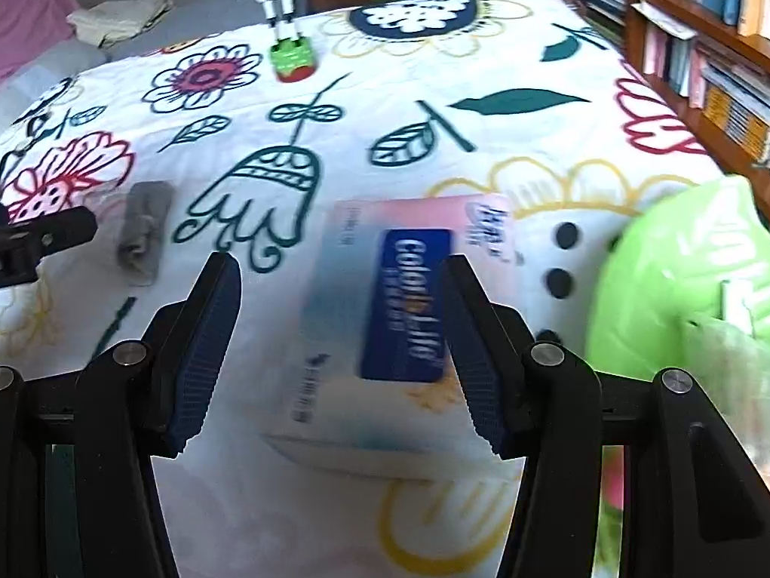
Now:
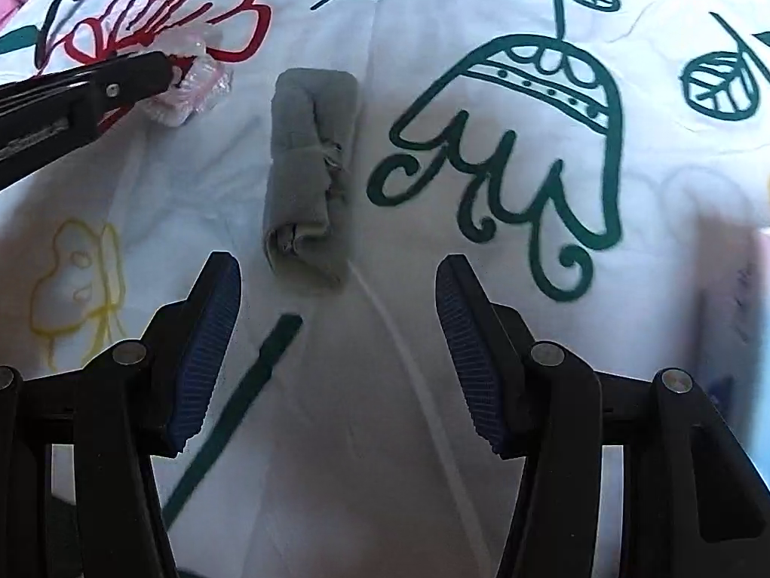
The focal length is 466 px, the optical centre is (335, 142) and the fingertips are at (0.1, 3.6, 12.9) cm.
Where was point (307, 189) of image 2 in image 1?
[135, 232]
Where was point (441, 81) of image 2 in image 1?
[218, 181]
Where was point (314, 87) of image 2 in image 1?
[148, 190]
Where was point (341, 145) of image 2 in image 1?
[157, 216]
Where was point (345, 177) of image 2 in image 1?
[160, 232]
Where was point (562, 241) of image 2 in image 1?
[266, 245]
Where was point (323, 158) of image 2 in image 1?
[146, 220]
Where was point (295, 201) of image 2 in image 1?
[129, 237]
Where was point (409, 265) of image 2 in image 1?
[187, 266]
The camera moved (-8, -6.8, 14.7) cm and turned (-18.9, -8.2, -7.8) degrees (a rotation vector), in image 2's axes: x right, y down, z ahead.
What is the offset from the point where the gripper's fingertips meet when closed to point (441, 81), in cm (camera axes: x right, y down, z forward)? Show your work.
Match in image 1: (218, 181)
Lens distortion: small
Corrected for the turn = (218, 181) rotated by (18.9, 8.2, 7.8) degrees = (291, 14)
Disparity in x = 291 - 441 = -150 px
Pixels from centre = 291 - 335 = -44 px
Depth = (focal length × move right - pixels from centre × move ahead) / disparity = (466 × (-8) - (-44) × 14.7) / (-150) = (-3728 - (-646.8)) / (-150) = -3081.2 / (-150) = 20.5 cm
Right of the camera ≈ 4.8 cm
Down from the camera ≈ -2.8 cm
From the fingertips = (right, down, depth) - fingertips = (4.8, -2.8, 20.5) - (0.1, 3.6, 12.9) = (4.7, -6.4, 7.6) cm
Is that point where the fingertips would close? no
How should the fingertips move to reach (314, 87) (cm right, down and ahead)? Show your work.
Match in image 1: (148, 190)
Lens distortion: too large to triangulate
Estimated depth ≈ 18.2 cm
Right of the camera = (x - centre x) × depth / focal length = (314 - 335) × 18.2 / 466 = -0.8 cm
Down from the camera = (y - centre y) × depth / focal length = (87 - 142) × 18.2 / 466 = -2.1 cm
From the fingertips = (right, down, depth) - fingertips = (-0.8, -2.1, 18.2) - (0.1, 3.6, 12.9) = (-0.9, -5.7, 5.3) cm
Is that point where the fingertips would close? no
